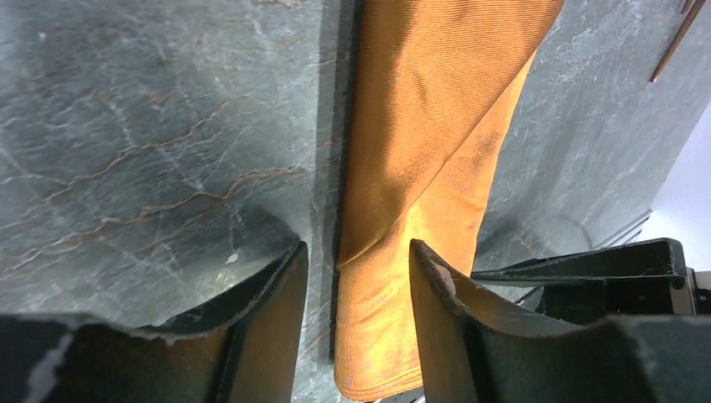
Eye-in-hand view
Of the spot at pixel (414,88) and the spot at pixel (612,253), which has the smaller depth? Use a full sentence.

From the camera's viewpoint, the closer of the spot at pixel (414,88) and the spot at pixel (612,253) is the spot at pixel (414,88).

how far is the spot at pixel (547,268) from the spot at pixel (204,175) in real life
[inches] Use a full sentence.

A straight line from the spot at pixel (204,175) to the spot at pixel (547,268) would be 8.4 inches long.

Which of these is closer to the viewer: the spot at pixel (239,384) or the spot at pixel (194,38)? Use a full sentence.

Looking at the spot at pixel (239,384) and the spot at pixel (194,38), the camera sits closer to the spot at pixel (239,384).

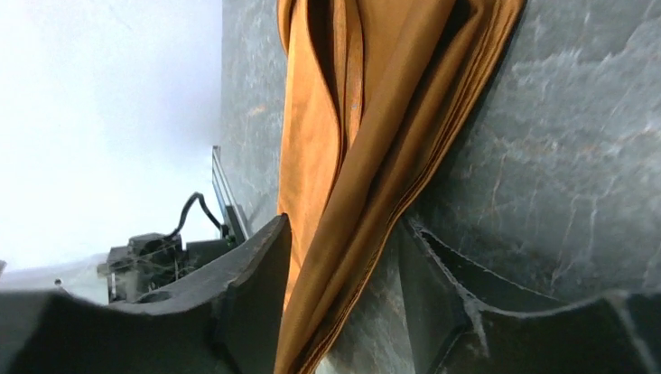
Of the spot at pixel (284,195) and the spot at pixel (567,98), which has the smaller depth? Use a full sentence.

From the camera's viewpoint, the closer of the spot at pixel (284,195) and the spot at pixel (567,98) is the spot at pixel (567,98).

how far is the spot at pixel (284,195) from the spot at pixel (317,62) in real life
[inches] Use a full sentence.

A straight line from the spot at pixel (317,62) to the spot at pixel (284,195) would be 4.4 inches long.

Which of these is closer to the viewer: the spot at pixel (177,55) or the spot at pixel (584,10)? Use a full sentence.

Looking at the spot at pixel (177,55) and the spot at pixel (584,10), the camera sits closer to the spot at pixel (584,10).

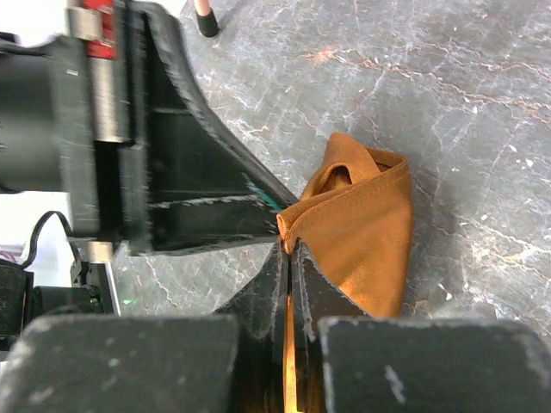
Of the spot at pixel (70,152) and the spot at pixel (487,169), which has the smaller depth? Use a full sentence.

From the camera's viewpoint, the closer of the spot at pixel (70,152) and the spot at pixel (487,169) is the spot at pixel (70,152).

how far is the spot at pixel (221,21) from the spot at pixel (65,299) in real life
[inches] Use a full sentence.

A straight line from the spot at pixel (65,299) to the spot at pixel (221,21) would be 13.4 inches long.

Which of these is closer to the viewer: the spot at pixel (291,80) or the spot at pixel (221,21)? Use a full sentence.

Looking at the spot at pixel (291,80) and the spot at pixel (221,21), the camera sits closer to the spot at pixel (291,80).

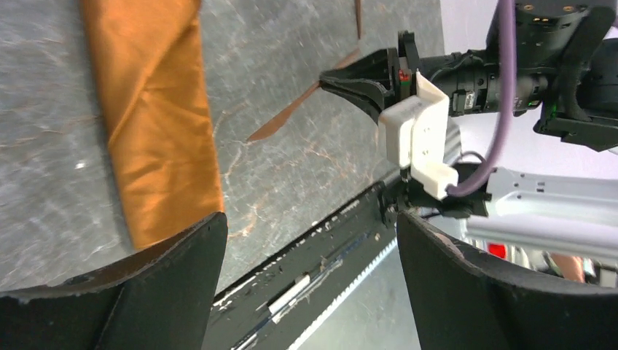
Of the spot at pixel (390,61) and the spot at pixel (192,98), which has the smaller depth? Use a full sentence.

From the camera's viewpoint, the closer of the spot at pixel (390,61) and the spot at pixel (192,98) is the spot at pixel (192,98).

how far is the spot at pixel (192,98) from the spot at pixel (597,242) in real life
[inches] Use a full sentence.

A straight line from the spot at pixel (597,242) to the spot at pixel (192,98) would be 32.3 inches long.

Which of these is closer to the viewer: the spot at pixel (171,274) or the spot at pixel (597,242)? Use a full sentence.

Looking at the spot at pixel (171,274) and the spot at pixel (597,242), the camera sits closer to the spot at pixel (171,274).

